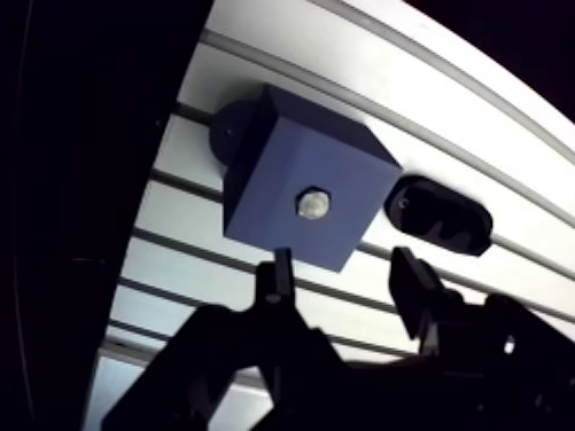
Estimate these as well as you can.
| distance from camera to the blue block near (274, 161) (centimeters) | 22 |
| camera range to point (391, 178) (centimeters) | 23 |
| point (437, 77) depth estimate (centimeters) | 28 |
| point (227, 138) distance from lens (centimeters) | 27 |
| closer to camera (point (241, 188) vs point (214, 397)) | point (214, 397) |
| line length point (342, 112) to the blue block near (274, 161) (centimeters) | 9 |
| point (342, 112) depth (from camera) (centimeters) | 29 |
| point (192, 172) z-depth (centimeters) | 29 |
